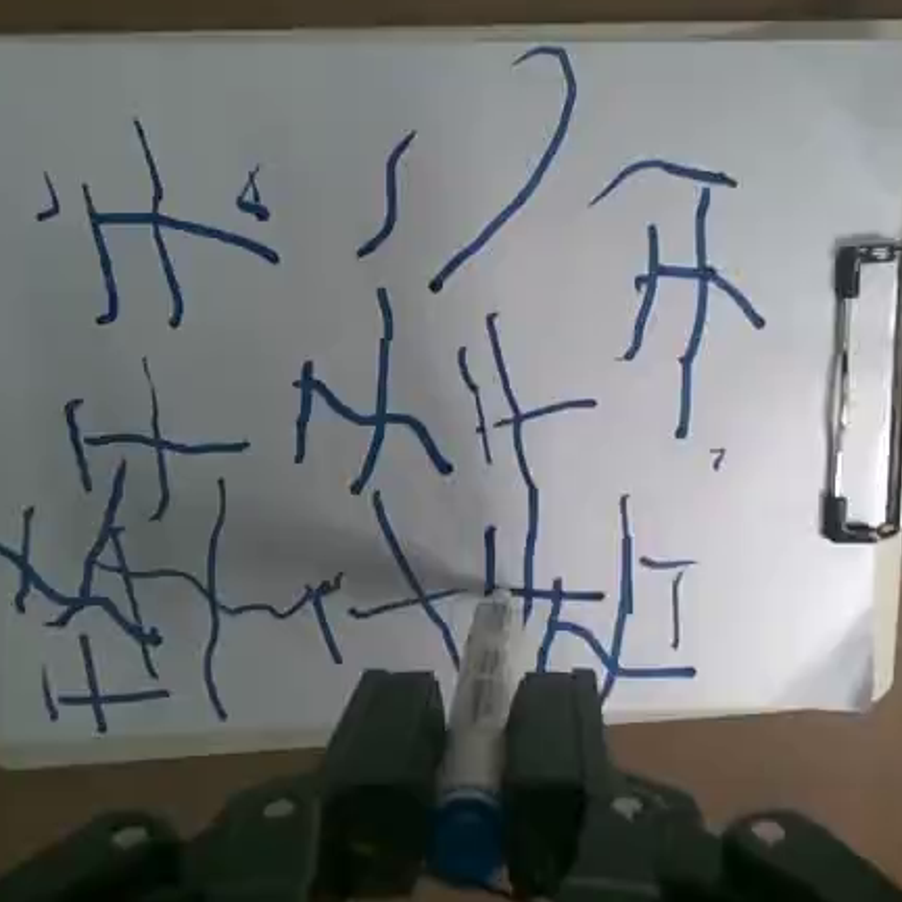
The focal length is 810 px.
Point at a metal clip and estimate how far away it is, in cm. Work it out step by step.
Pixel: (873, 395)
Endpoints: (866, 543), (882, 238)
Apparent size = sqrt((882 - 866)^2 + (543 - 238)^2) = 305 px
Physical size: about 9.7 cm
Depth = focal length * physical size / apparent size = 810 * 9.7 / 305 = 25.8 cm
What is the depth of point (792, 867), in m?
0.09
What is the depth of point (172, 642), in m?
0.26
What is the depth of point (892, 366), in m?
0.26
